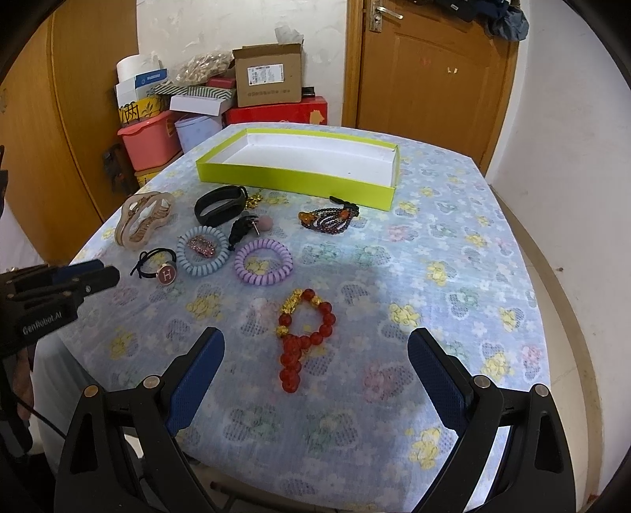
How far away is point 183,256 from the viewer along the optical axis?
0.662 feet

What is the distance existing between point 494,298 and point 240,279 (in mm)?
245

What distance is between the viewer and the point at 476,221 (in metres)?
0.269

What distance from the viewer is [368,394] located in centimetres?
14.3

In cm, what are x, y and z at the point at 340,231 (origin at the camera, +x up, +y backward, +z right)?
(3.3, -24.2, 2.6)

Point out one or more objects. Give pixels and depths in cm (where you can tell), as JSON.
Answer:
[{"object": "empty lime-green box", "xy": [291, 184], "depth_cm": 28.6}, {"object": "red bead bracelet", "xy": [303, 339]}, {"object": "wooden door", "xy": [430, 79], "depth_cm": 76.4}]

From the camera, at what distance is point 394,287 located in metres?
0.202

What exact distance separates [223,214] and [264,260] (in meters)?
0.080

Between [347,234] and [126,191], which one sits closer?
[347,234]

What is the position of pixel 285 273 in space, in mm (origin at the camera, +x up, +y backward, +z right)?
(-8, -206, -25)

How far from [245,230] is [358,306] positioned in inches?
5.16

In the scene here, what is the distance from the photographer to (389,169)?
34.6 cm

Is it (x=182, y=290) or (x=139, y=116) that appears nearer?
(x=182, y=290)

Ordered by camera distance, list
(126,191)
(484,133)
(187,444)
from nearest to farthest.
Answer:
1. (187,444)
2. (126,191)
3. (484,133)

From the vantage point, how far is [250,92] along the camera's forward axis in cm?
71.9

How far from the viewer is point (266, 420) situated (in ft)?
0.427

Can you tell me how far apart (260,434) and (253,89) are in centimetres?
98.0

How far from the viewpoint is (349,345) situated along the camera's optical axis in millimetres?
168
